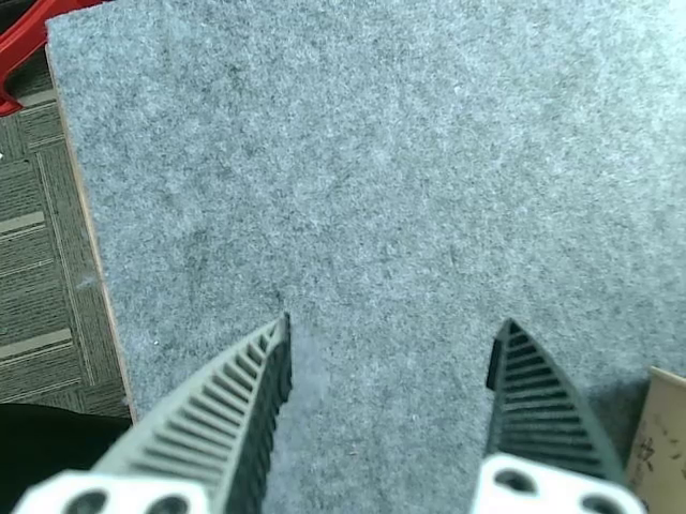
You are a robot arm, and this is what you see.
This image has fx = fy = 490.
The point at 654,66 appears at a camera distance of 0.201 metres.
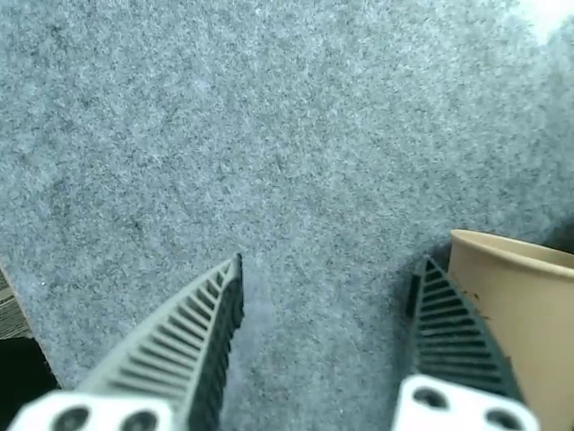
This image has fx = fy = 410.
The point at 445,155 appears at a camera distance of 0.188 metres.
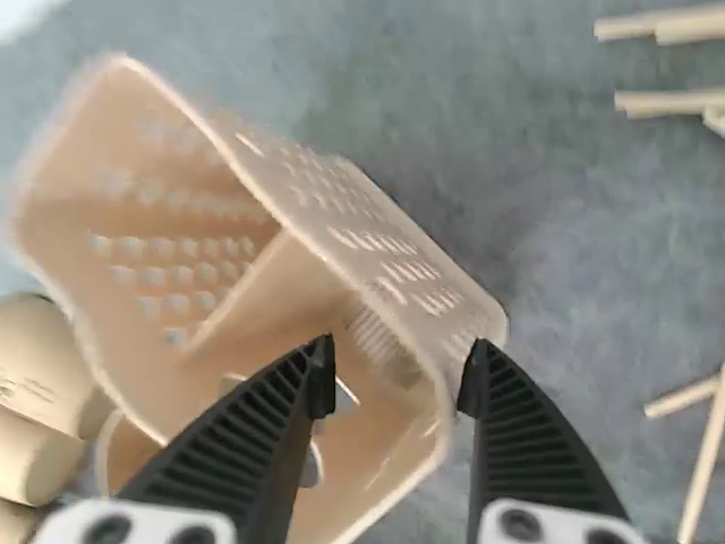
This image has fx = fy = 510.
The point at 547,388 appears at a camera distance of 0.265 metres.
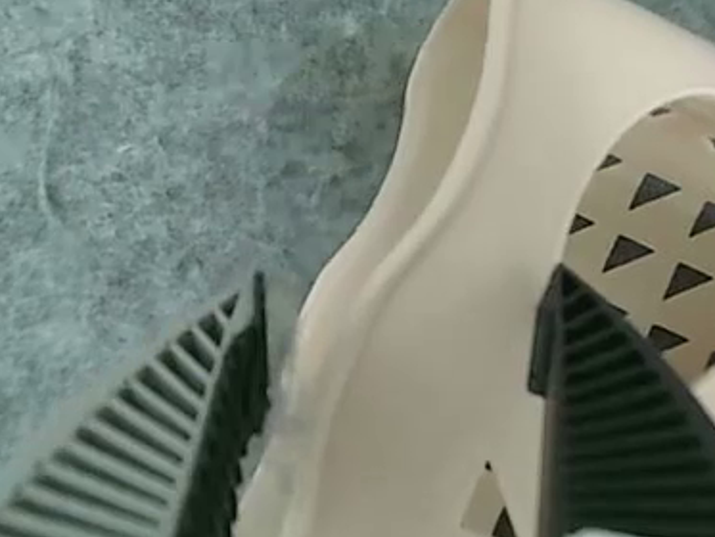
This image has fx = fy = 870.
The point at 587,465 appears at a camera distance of 0.097 metres.
